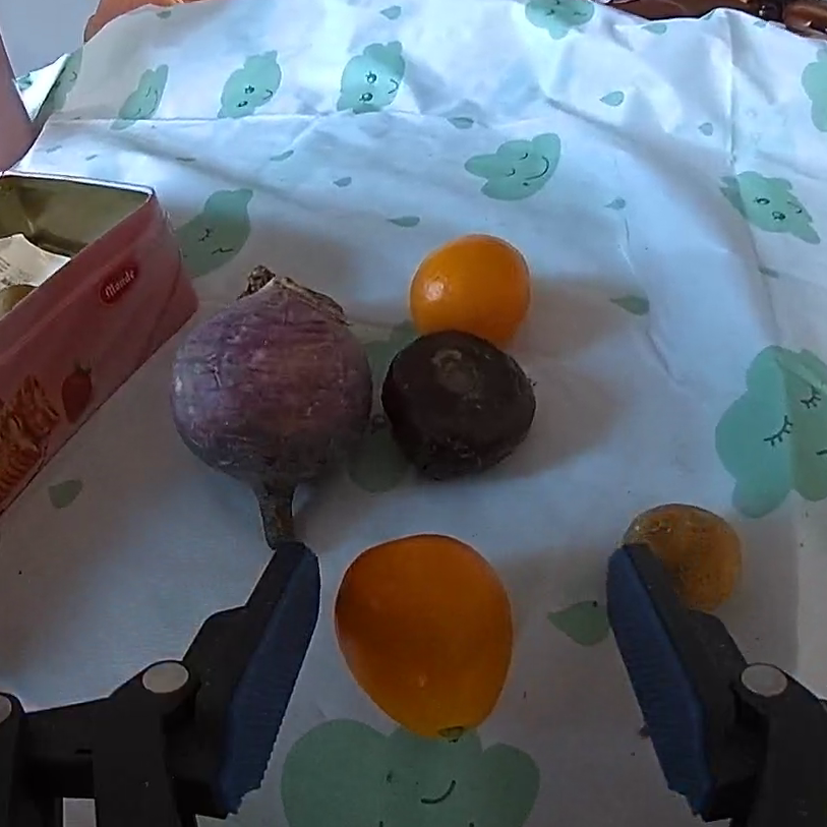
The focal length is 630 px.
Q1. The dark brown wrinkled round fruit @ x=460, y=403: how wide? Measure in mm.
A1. Around 36 millimetres

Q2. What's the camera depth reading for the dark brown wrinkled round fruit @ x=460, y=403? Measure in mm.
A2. Around 153 millimetres

